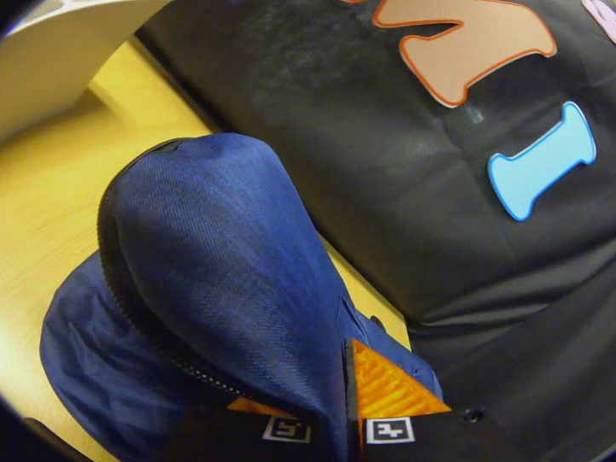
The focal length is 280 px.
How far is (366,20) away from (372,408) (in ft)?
1.535

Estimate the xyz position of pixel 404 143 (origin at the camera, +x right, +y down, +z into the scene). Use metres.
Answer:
(0.147, -0.155, 0.389)

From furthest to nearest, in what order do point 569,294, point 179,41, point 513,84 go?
point 569,294
point 179,41
point 513,84

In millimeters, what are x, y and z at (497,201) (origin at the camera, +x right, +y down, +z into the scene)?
(341, -61, 413)

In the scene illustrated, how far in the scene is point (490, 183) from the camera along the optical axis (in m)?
0.396

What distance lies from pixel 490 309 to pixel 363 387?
0.654 metres

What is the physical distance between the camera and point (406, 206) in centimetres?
44.0

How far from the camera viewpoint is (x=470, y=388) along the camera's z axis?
1.978ft

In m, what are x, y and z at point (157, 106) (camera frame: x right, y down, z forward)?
(-0.245, -0.218, 0.349)

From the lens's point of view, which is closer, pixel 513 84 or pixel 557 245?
pixel 513 84

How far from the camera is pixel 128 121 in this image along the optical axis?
0.274m

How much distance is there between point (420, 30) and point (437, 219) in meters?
0.362

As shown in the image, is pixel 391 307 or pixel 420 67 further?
pixel 391 307

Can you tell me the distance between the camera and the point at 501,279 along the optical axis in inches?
20.00

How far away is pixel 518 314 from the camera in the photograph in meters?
0.574

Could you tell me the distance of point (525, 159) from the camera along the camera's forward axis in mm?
365

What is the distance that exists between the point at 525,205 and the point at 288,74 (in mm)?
504

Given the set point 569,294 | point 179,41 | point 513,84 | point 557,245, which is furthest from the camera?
point 569,294

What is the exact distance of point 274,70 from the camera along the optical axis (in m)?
0.362

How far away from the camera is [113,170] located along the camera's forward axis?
224mm

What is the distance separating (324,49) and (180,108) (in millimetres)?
265

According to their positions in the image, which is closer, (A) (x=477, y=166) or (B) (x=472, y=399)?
(A) (x=477, y=166)

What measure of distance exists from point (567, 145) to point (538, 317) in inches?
23.32
